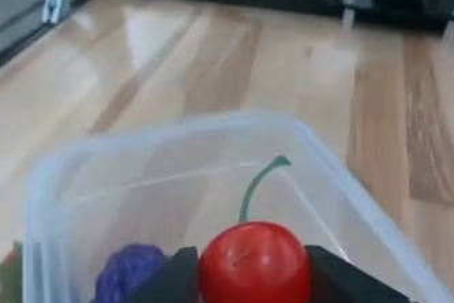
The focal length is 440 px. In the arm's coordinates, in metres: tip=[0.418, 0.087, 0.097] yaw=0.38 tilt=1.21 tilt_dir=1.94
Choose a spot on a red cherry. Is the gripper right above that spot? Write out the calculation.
Red cherry: at (255, 275)
Where the gripper would land: (252, 263)
Error right in the image ≈ -0.002 m
Error up in the image ≈ -0.012 m
Image right, in the arm's axes = (cos(yaw), sin(yaw)) = (cos(0.38), sin(0.38)) = (0.929, 0.371)
Image up, in the arm's axes = (-sin(yaw), cos(yaw)) = (-0.371, 0.929)
Move = error right · image right + error up · image up = -0.002 · (0.929, 0.371) + (-0.012) · (-0.371, 0.929) = (0.003, -0.012) m
Goal = tip + move = (0.418, 0.087) + (0.003, -0.012) = (0.421, 0.075) m
Length of the move = √(0.003² + (-0.012)²) = 0.012 m
Lined up (within 0.02 m)? 0.012 < 0.02, so yes
